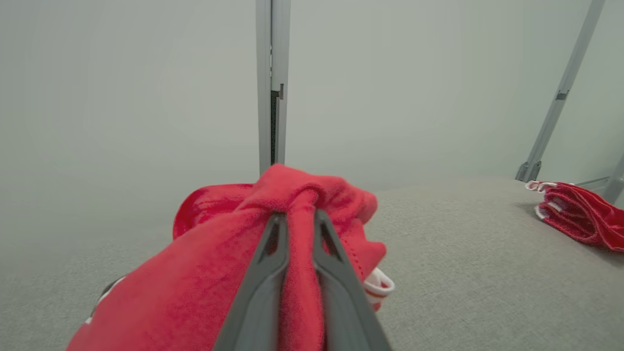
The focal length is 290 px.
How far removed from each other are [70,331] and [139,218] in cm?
50.2

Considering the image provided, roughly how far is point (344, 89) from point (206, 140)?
35.8 centimetres

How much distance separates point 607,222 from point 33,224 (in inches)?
40.75

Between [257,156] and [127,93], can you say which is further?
[257,156]

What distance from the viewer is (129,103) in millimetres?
585

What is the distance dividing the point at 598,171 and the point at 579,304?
152.1 centimetres

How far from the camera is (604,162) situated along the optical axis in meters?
1.343

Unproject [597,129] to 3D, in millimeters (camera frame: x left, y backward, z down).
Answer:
(-1186, -1204, -193)

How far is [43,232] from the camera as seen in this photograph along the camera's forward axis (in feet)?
2.018

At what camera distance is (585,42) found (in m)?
0.966

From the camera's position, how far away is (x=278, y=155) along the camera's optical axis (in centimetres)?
76.1

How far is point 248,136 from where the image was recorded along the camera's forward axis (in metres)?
0.711

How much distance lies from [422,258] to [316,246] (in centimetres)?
30.5

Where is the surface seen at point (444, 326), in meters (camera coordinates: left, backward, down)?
(-0.122, -0.259, 0.140)

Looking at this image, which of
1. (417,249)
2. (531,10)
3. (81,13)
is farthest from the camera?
(531,10)

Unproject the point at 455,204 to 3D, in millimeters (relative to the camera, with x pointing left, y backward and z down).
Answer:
(-244, -495, 49)

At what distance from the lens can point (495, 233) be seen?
41.2cm

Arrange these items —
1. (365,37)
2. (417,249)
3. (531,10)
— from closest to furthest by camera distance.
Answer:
(417,249) < (365,37) < (531,10)

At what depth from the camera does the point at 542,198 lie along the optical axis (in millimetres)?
542

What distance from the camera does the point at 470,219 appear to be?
0.446 metres

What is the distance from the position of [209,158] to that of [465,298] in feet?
1.950

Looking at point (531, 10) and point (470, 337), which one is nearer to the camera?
point (470, 337)

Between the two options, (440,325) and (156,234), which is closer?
(440,325)
